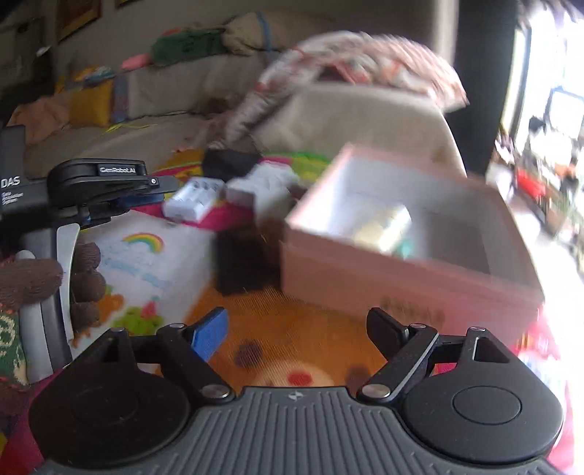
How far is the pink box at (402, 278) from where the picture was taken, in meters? 0.165 meters
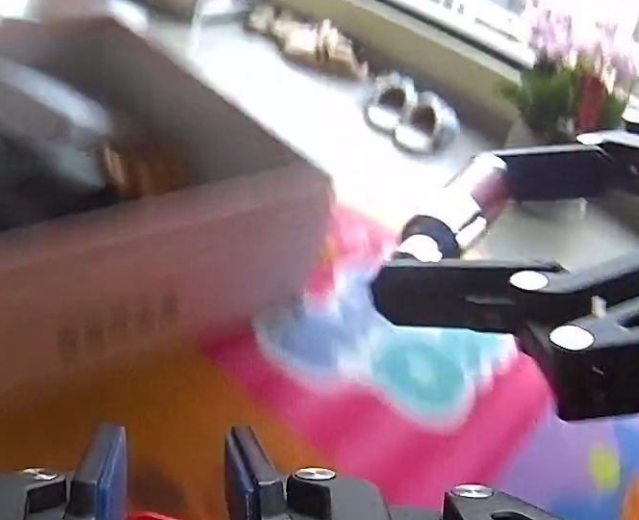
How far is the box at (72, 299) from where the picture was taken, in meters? 0.219 meters
